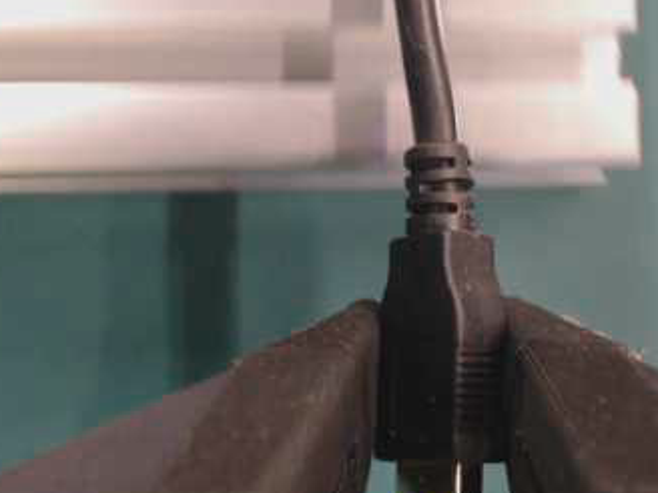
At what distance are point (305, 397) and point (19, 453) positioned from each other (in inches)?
3.69

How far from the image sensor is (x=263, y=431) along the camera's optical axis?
3.85 inches

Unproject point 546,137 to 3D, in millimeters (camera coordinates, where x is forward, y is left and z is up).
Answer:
(171, -29, 15)

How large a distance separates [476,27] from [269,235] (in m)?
0.046

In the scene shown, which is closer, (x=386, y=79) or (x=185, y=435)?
(x=185, y=435)

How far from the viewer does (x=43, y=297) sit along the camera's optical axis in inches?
7.53

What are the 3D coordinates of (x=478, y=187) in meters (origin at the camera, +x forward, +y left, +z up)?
(0.196, -0.023, 0.009)

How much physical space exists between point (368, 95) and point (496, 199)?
3.5cm

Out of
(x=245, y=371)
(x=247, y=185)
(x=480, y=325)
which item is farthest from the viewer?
(x=247, y=185)

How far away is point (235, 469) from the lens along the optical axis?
0.088 m

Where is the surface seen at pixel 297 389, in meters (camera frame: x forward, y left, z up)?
(0.111, 0.003, -0.012)

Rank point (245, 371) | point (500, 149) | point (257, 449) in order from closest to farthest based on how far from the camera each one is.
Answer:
point (257, 449)
point (245, 371)
point (500, 149)

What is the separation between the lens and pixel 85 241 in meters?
0.192

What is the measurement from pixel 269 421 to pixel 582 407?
2.6 centimetres

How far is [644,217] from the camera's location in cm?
19.7

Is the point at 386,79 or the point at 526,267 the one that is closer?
the point at 386,79

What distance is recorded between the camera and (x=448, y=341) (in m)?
0.150

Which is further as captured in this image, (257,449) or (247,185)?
(247,185)

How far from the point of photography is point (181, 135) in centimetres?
17.0

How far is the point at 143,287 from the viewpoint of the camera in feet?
0.630

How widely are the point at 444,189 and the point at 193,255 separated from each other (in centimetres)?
5.1

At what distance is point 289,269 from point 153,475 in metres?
0.107

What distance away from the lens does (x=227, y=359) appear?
0.192 metres
